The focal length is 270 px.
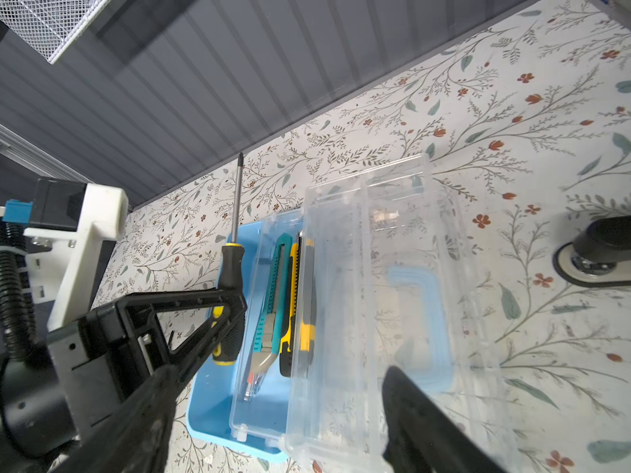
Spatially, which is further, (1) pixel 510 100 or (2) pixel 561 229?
(1) pixel 510 100

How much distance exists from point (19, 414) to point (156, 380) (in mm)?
113

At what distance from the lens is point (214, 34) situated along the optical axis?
0.47 meters

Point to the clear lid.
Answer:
[364,286]

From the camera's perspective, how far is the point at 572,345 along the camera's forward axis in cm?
26.7

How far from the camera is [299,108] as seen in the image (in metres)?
0.61

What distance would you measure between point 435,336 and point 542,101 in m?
0.31

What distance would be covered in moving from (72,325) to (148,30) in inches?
21.96

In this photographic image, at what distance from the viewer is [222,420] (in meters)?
0.34

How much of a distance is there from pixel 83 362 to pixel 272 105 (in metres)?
0.59

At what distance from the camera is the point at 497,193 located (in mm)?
350

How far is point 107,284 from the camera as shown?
673mm

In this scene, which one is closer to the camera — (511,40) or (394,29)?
(511,40)

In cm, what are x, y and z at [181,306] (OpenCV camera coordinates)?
(-8.7, 4.2, 16.2)

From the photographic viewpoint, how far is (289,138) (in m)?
0.58

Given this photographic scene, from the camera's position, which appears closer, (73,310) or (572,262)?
(73,310)

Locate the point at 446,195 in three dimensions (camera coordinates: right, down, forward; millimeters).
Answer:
(166, -51, 373)

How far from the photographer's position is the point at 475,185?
0.36 m
